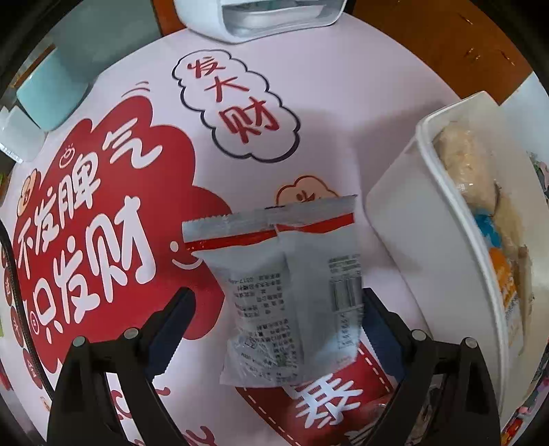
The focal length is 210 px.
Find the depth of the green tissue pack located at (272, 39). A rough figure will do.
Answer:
I can't spot any green tissue pack.
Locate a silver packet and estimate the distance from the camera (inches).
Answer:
(292, 295), 3in
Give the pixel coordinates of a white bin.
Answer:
(405, 247)
